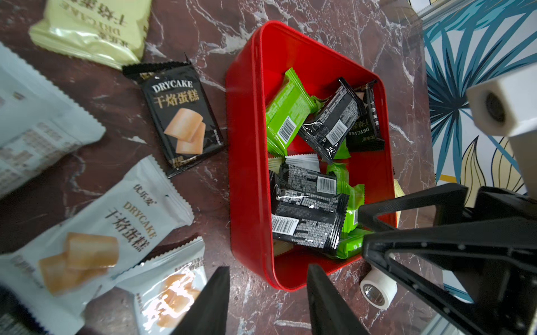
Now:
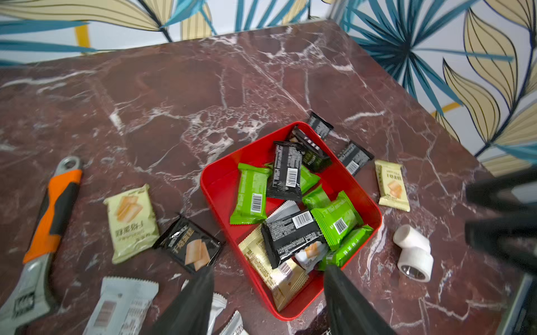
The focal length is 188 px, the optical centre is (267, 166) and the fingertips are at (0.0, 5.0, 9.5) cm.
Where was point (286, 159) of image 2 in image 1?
[343, 109]
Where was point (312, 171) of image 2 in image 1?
[348, 143]
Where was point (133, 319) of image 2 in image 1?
[28, 152]
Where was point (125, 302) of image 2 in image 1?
[27, 115]
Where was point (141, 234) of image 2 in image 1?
[112, 34]
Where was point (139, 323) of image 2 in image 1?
[38, 166]
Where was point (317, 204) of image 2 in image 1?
[341, 179]
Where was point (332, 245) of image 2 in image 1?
[343, 231]
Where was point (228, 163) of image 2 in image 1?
[279, 56]
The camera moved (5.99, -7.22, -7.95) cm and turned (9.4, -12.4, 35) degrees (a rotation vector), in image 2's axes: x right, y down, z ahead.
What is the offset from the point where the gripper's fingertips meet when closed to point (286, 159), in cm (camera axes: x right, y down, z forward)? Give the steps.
In image 1: (343, 109)
Lens distortion: small
Corrected for the turn = (343, 109) rotated by (-9.4, 12.4, -35) degrees = (346, 90)
Parallax in y = 90 - 159 = -69 px
Pixels from centre = 90 - 166 = -76 px
Depth = (focal length * move down - pixels from centre * move ahead) / parallax = (188 * (-7.22) - (-76) * (-7.95)) / (-69) = (-1357.36 - 604.2) / (-69) = -1961.56 / (-69) = 28.4 cm
Right of the camera = (x - centre x) * depth / focal length = (286 - 267) * 28.4 / 188 = 2.9 cm
Down from the camera = (y - centre y) * depth / focal length = (159 - 166) * 28.4 / 188 = -1.1 cm
Offset = (right, down, depth) - fingertips = (2.9, -1.1, 28.4) - (0.0, 5.0, 9.5) = (2.9, -6.1, 18.9) cm
Between the fingers? no
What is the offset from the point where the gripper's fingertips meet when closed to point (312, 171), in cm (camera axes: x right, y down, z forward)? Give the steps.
In image 1: (348, 143)
Lens distortion: small
Corrected for the turn = (348, 143) rotated by (-9.4, 12.4, -35) degrees = (374, 113)
Parallax in x = 374 - 312 = 62 px
Pixels from centre = 374 - 267 = 107 px
Depth = (focal length * move right - pixels from centre * move ahead) / parallax = (188 * 5.99 - 107 * (-7.95)) / 62 = (1126.12 - (-850.65)) / 62 = 1976.77 / 62 = 31.9 cm
Right of the camera ~ 7.6 cm
Down from the camera ~ 0.7 cm
Offset = (right, down, depth) - fingertips = (7.6, 0.7, 31.9) - (0.0, 5.0, 9.5) = (7.6, -4.3, 22.4) cm
Between the fingers? no
